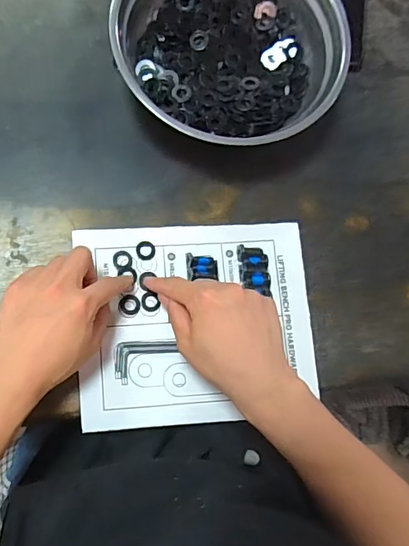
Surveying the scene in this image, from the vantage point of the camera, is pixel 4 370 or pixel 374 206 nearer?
pixel 4 370

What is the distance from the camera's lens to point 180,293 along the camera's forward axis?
37.0cm

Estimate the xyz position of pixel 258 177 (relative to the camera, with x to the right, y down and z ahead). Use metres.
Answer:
(0.053, -0.097, 0.473)

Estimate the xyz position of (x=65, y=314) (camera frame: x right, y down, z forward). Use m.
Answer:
(-0.106, 0.032, 0.323)

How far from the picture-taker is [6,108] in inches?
17.25

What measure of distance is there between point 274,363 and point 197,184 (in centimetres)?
20.6

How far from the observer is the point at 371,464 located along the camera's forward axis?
13.34 inches

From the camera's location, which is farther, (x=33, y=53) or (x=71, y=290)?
(x=33, y=53)

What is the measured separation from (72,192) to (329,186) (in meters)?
0.266

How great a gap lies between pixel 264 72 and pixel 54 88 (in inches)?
8.59

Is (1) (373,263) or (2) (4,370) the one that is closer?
(2) (4,370)

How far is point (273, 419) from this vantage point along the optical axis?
336mm

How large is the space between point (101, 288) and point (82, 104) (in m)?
0.210

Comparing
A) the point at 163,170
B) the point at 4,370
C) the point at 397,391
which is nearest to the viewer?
the point at 4,370

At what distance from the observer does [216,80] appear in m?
0.470

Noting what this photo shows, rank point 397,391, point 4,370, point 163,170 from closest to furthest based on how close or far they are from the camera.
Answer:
point 4,370
point 163,170
point 397,391

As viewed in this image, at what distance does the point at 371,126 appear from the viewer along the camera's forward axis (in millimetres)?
511

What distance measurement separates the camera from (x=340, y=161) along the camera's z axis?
0.495m

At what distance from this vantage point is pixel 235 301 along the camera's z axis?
13.63 inches

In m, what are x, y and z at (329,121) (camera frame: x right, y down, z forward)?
(0.128, -0.157, 0.493)

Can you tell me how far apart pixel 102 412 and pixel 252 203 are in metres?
0.256

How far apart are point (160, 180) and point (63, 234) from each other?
112mm

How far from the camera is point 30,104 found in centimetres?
44.2
